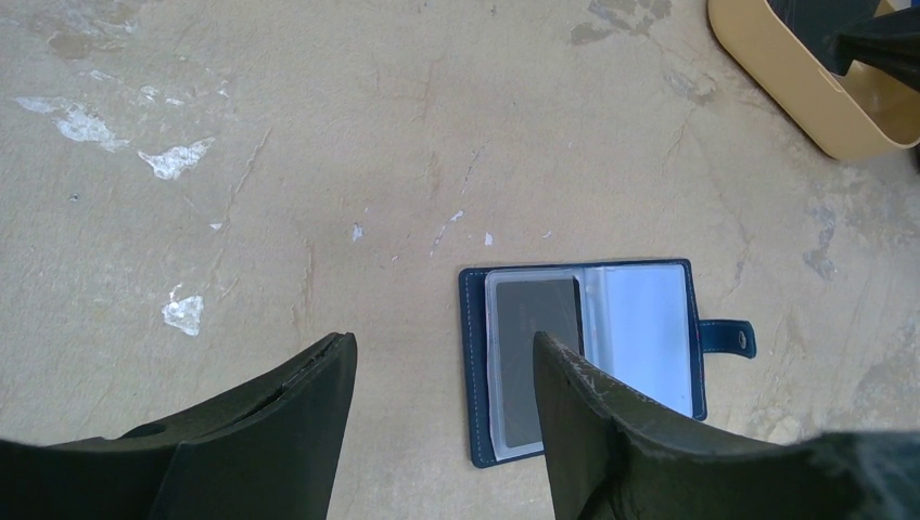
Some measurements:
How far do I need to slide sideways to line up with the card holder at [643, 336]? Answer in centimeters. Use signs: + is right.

+11.2

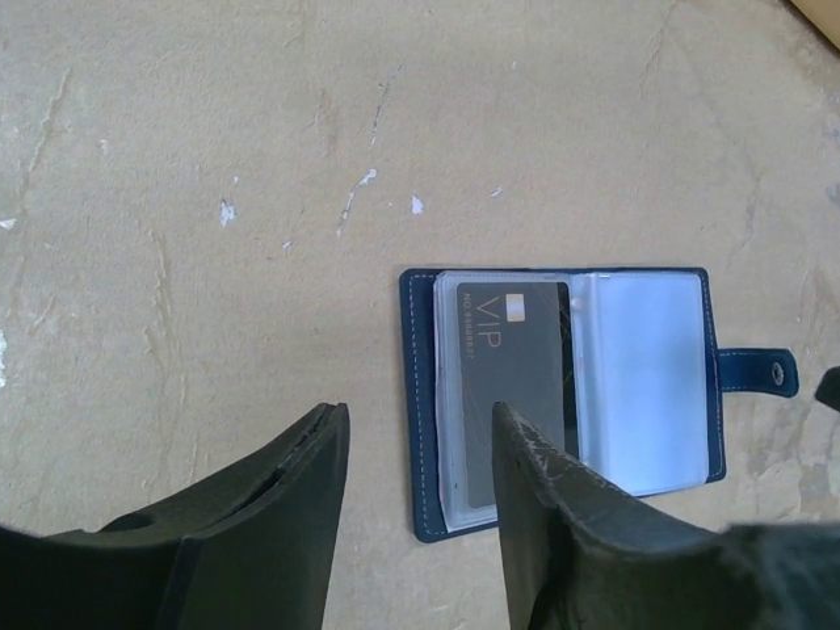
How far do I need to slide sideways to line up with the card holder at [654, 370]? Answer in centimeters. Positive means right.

+10.0

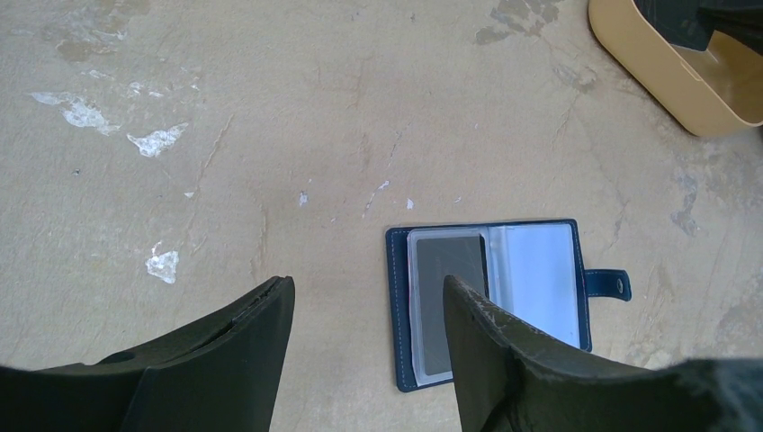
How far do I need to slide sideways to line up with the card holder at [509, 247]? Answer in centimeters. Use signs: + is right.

+9.4

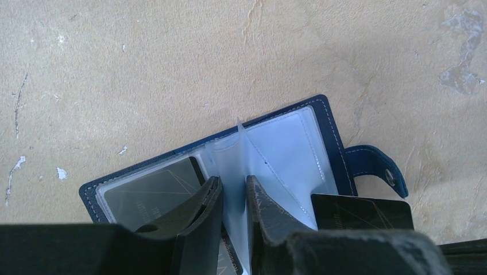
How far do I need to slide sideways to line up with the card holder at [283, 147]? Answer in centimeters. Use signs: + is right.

+3.0

